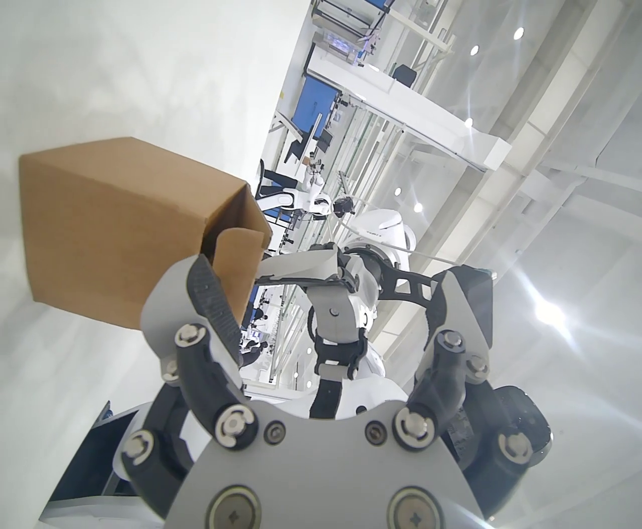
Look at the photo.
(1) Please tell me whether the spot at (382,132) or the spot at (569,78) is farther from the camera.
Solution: the spot at (382,132)
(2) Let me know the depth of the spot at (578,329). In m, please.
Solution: about 3.24 meters
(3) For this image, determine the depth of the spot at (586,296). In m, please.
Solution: about 3.20 meters
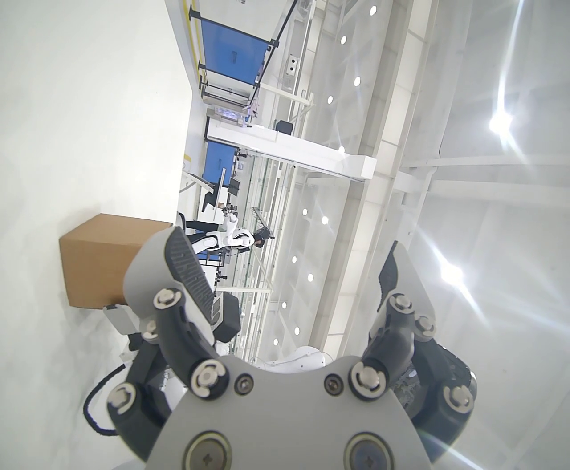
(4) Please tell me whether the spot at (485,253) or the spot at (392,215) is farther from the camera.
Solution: the spot at (392,215)
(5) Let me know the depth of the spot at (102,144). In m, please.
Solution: about 0.22 meters
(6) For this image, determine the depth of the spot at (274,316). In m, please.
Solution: about 7.07 meters
